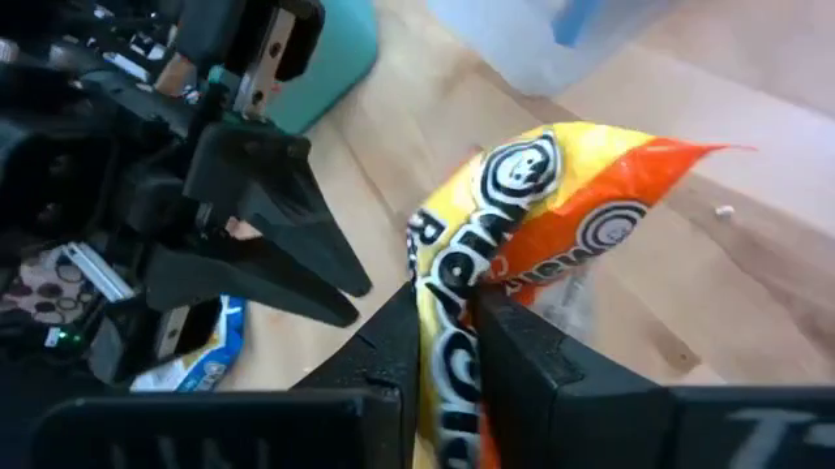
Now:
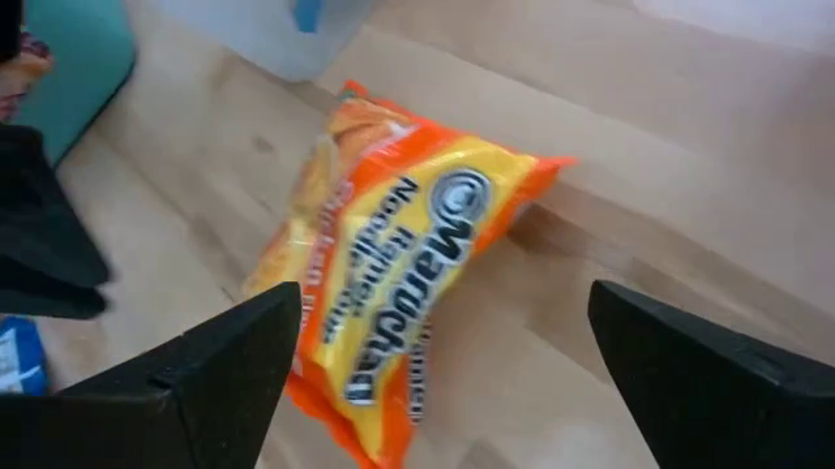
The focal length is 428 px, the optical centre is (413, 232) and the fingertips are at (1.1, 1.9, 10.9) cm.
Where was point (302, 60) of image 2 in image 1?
[547, 74]
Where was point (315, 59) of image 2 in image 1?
[561, 75]
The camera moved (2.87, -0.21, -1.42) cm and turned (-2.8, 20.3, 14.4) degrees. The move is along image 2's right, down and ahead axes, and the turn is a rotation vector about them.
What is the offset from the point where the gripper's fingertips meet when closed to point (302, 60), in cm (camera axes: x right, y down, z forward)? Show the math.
Match in image 1: (547, 74)
Lens distortion: small
With the camera's turn undone = (547, 74) rotated by (2.8, -20.3, -14.4) degrees = (349, 46)
Parallax in x = 349 − 302 = 47 px
Pixels from centre = 349 − 413 = -64 px
Depth = (focal length × move right − pixels from centre × move ahead) / parallax = (428 × 2.87 − (-64) × (-1.42)) / 47 = (1228.36 − 90.88) / 47 = 1137.48 / 47 = 24.2 cm
Right of the camera = (x − centre x) × depth / focal length = (302 − 413) × 24.2 / 428 = -6.3 cm
Down from the camera = (y − centre y) × depth / focal length = (60 − 232) × 24.2 / 428 = -9.7 cm
Offset = (right, down, depth) − fingertips = (-6.3, -9.7, 24.2) − (1.1, 1.9, 10.9) = (-7.4, -11.6, 13.3) cm
If I closed now, would that point be between the fingertips? no
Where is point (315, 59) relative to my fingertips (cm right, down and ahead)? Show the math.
Match in image 1: (561, 75)
Lens distortion: small
With the camera's turn undone = (561, 75) rotated by (2.8, -20.3, -14.4) degrees = (362, 45)
Parallax in x = 362 − 315 = 47 px
Pixels from centre = 362 − 413 = -51 px
Depth = (focal length × move right − pixels from centre × move ahead) / parallax = (428 × 2.87 − (-51) × (-1.42)) / 47 = (1228.36 − 72.42) / 47 = 1155.94 / 47 = 24.6 cm
Right of the camera = (x − centre x) × depth / focal length = (315 − 413) × 24.6 / 428 = -5.6 cm
Down from the camera = (y − centre y) × depth / focal length = (59 − 232) × 24.6 / 428 = -9.9 cm
Offset = (right, down, depth) − fingertips = (-5.6, -9.9, 24.6) − (1.1, 1.9, 10.9) = (-6.7, -11.8, 13.7) cm
If I closed now, would that point be between the fingertips? no
